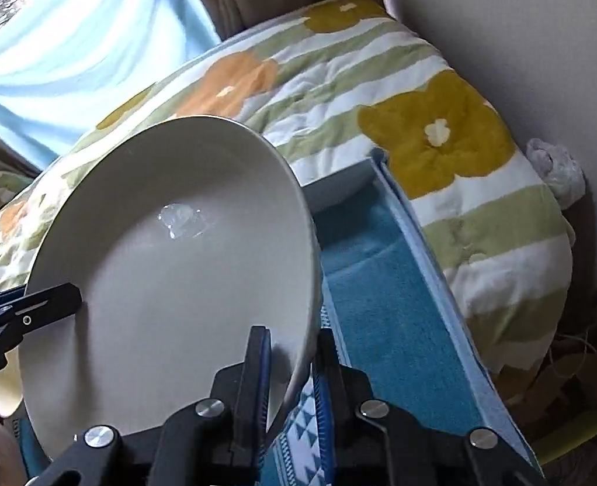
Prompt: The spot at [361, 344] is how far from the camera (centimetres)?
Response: The camera is 25.4 centimetres from the spot at [361, 344].

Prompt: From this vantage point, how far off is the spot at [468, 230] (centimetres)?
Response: That's 44.8 centimetres.

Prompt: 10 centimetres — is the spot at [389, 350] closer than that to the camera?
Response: no

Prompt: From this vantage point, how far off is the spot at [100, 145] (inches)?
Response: 38.1 inches from the camera.

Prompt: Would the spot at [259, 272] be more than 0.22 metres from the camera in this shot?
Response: no

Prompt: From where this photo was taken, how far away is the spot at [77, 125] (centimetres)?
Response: I'd estimate 130.2 centimetres.

